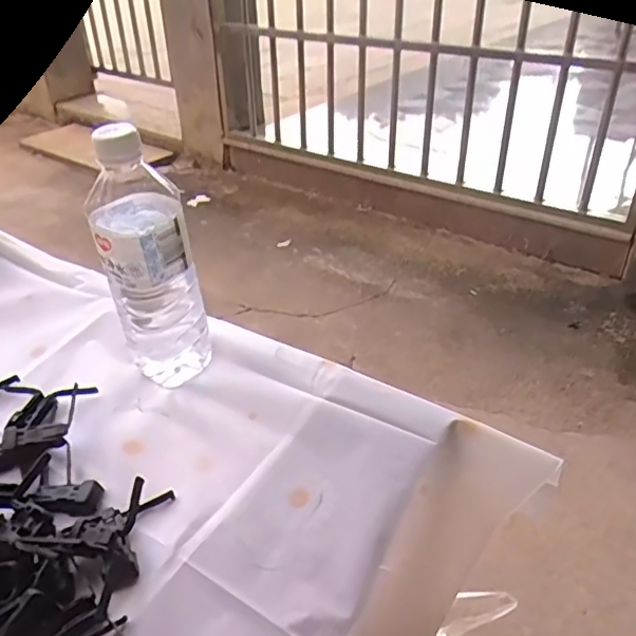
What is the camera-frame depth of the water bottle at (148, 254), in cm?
46.9
